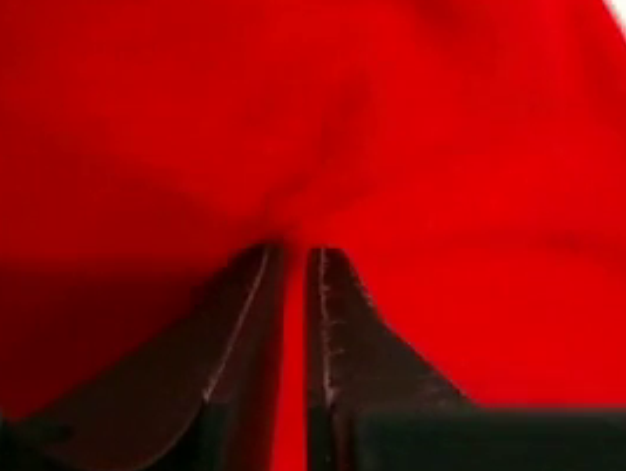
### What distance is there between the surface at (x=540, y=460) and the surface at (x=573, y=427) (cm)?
0.2

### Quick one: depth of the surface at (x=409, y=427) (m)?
0.036

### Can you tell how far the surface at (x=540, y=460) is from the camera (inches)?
1.3

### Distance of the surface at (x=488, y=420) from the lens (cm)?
3.5

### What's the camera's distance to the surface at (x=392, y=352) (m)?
0.098

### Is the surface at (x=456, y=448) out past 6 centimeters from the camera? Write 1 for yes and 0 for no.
0

